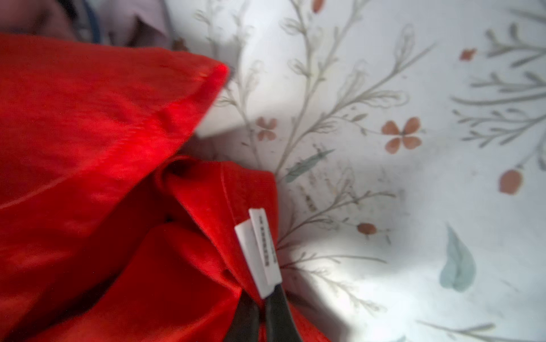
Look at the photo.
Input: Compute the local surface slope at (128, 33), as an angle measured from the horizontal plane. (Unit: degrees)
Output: about 37 deg
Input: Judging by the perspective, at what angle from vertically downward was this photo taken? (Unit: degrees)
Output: about 28 deg
